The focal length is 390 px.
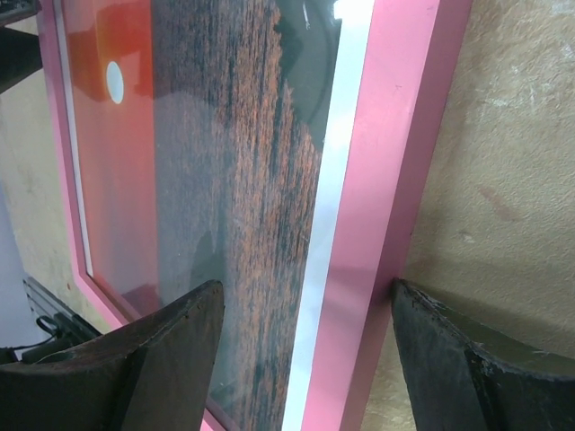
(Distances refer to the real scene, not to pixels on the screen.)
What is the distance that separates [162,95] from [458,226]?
0.18 meters

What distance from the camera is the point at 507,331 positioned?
12.1 cm

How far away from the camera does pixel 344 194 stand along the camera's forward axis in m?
0.14

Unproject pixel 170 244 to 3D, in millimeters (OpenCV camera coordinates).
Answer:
(-76, 19, 260)

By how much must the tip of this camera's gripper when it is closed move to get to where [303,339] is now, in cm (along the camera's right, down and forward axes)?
(0.0, 2.9, 3.1)

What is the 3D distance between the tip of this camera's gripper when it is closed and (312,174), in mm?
45

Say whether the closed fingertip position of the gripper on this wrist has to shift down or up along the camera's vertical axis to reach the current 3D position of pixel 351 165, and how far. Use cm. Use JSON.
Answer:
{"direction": "up", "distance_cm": 4.5}

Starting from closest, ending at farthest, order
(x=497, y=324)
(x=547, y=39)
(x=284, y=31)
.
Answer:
(x=547, y=39), (x=497, y=324), (x=284, y=31)

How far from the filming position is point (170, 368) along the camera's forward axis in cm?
9.2

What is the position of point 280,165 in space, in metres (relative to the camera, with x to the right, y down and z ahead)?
(-0.003, -0.021, 0.166)

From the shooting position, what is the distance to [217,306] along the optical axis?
5.44 inches

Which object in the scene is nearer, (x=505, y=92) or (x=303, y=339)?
(x=505, y=92)

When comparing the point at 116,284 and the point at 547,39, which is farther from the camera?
the point at 116,284

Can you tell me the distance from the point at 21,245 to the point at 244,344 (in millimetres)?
661

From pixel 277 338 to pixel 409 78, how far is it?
0.14 meters

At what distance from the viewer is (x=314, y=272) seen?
0.534ft

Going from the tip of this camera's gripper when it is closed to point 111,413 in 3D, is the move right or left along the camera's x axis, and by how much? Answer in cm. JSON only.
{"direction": "left", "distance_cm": 3.7}

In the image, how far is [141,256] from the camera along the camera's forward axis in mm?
300

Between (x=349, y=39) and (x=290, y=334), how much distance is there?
13.0 cm

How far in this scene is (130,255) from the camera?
316mm

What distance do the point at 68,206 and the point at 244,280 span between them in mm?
258

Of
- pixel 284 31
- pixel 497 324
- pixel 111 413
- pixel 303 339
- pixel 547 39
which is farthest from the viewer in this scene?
pixel 303 339

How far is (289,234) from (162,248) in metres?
0.13

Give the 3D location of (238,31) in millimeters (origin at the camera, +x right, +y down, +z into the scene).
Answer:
(-21, -79, 169)

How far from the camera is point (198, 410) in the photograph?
114 mm

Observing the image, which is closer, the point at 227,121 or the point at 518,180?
the point at 518,180

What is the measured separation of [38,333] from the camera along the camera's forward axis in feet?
2.55
